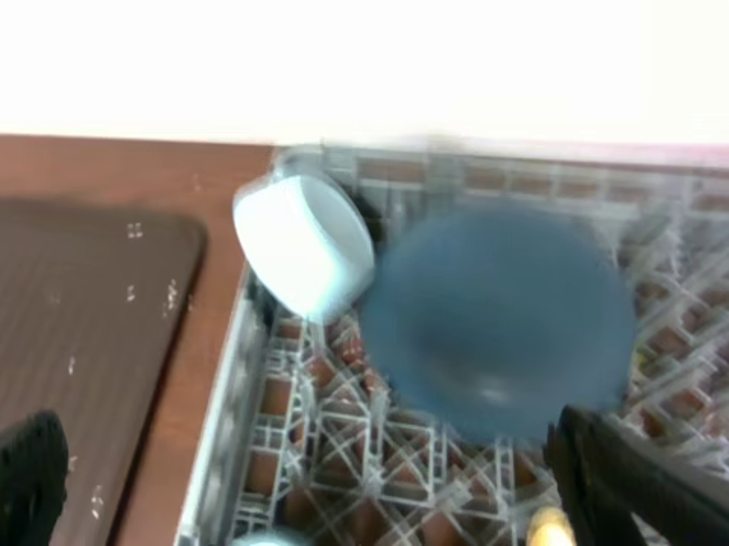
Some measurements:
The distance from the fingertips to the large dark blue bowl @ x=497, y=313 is 27.6 cm.
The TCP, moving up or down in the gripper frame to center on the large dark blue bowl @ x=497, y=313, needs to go 9.4 cm down.
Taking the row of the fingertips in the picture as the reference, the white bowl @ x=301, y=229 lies above it.
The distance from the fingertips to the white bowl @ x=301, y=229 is 24.7 cm.
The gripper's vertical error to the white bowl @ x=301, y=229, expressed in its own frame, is 4.2 cm down.
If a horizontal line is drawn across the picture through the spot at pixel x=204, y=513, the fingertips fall above it.
